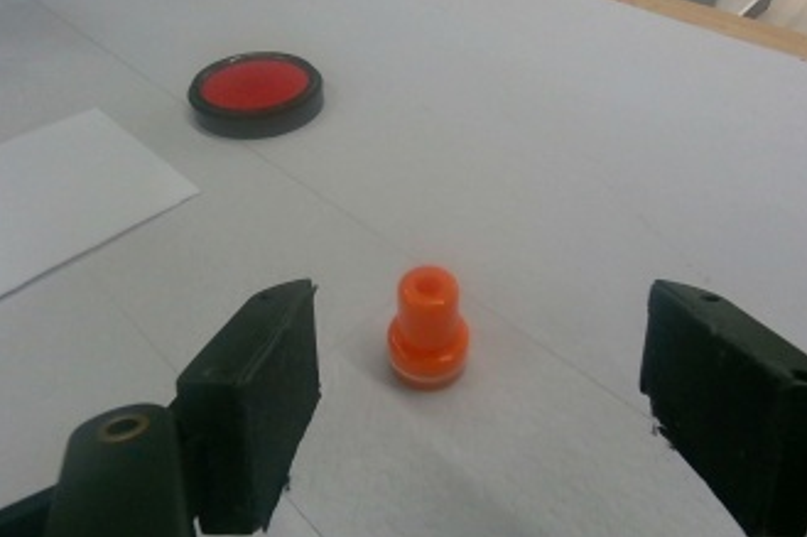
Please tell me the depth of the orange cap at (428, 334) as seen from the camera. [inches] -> 6.2 inches
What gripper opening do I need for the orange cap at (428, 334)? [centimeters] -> 2.4 centimeters
